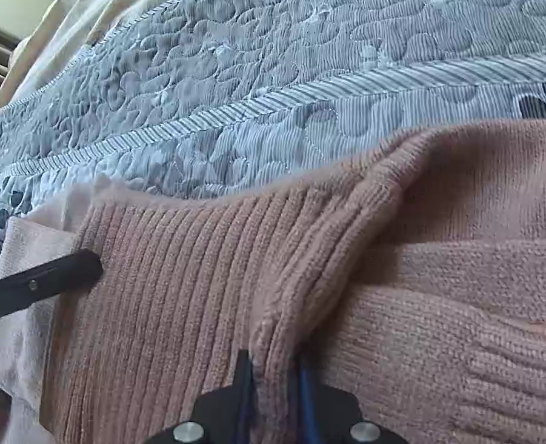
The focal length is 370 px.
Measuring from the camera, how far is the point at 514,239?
9.9 cm

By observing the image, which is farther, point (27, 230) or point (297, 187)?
point (27, 230)

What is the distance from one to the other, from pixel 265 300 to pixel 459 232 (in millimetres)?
70

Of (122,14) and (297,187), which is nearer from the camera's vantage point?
(297,187)

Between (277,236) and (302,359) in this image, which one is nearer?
(302,359)

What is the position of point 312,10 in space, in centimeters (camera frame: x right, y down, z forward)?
(2.6, -14.7, 22.5)

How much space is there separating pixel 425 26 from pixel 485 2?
3.8cm

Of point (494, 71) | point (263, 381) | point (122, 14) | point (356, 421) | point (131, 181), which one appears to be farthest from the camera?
point (122, 14)

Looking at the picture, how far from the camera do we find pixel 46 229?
266 mm

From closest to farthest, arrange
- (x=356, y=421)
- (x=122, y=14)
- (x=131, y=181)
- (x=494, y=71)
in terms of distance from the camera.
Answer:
(x=356, y=421)
(x=494, y=71)
(x=131, y=181)
(x=122, y=14)

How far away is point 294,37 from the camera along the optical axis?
0.22 metres

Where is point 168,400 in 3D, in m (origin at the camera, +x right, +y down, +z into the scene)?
(-0.042, 0.070, 0.132)

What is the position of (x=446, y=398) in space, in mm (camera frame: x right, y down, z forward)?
(49, 48, 87)

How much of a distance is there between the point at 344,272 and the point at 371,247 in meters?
0.01

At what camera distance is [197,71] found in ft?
0.89

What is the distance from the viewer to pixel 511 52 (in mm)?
130

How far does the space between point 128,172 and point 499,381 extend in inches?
10.37

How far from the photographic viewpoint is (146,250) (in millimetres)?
174

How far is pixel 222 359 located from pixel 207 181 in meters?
0.12

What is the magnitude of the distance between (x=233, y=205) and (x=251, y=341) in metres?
0.06

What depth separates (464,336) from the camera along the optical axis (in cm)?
9.2

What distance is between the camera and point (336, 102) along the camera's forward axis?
0.18 metres

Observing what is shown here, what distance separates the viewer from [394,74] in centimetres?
16.6
